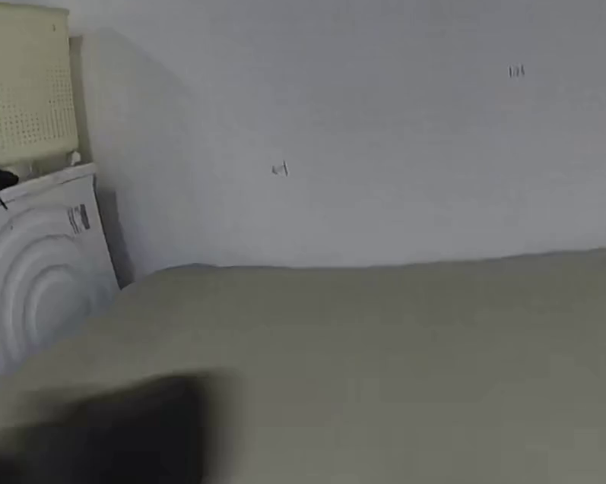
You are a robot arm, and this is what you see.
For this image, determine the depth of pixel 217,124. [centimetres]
about 126.3 cm
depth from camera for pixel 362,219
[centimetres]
about 117.1 cm
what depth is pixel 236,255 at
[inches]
about 54.5 in
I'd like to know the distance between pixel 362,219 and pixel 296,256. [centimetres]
about 24.1 cm
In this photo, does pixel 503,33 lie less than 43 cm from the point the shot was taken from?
no
